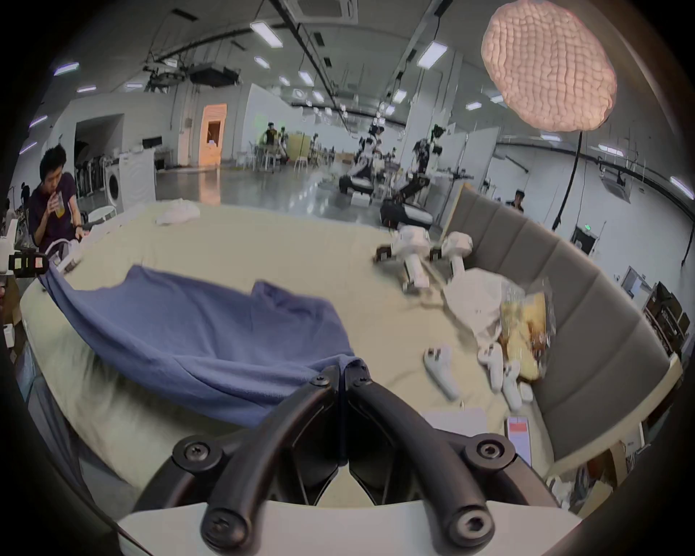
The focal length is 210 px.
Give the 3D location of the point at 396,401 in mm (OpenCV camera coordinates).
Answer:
(19, 48, 69)

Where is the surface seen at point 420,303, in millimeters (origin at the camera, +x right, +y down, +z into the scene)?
(216, 73, 587)

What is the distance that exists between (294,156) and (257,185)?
3.54m

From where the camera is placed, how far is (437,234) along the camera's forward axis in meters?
2.94

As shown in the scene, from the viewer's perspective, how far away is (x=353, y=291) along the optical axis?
0.58m

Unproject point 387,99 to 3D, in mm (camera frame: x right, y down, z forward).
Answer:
(1291, -5853, 4981)

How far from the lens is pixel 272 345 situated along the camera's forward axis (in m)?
0.37

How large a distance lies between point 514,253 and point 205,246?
105.3 centimetres

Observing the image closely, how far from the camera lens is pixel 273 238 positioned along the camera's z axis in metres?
0.75

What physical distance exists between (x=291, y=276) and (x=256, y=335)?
0.23 metres

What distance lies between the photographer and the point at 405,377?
14.79 inches

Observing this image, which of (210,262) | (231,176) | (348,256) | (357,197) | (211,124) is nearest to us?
(210,262)

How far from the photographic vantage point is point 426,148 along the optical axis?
2.04 metres

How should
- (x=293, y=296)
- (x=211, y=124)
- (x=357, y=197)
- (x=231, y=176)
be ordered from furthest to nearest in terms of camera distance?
(x=211, y=124), (x=231, y=176), (x=357, y=197), (x=293, y=296)

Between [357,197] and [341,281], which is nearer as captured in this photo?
[341,281]

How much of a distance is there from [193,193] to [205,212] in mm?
2908

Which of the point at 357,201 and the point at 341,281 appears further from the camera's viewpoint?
the point at 357,201

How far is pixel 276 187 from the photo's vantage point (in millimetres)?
3525

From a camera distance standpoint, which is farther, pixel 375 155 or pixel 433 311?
pixel 375 155

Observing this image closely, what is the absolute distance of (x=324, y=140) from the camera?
586.5 centimetres

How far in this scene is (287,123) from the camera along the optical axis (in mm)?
5463

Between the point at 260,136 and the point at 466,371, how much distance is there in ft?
25.25

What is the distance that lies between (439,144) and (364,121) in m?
4.88
